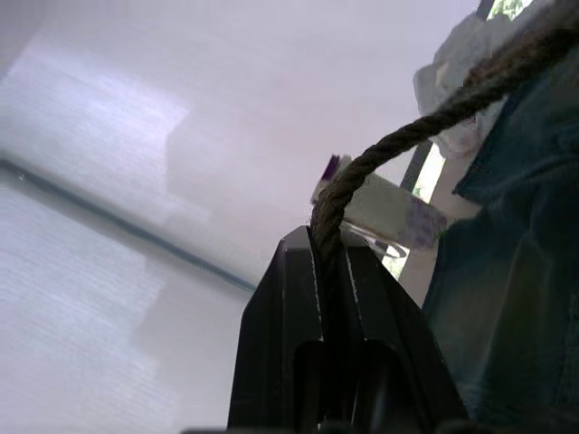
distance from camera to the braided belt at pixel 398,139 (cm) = 7.9
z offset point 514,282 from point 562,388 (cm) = 8.2
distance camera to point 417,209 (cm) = 46.9
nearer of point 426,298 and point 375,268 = point 375,268
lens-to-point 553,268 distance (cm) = 25.5
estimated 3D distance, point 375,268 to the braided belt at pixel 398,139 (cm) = 2.9
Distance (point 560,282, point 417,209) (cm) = 23.2
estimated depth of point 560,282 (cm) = 24.4
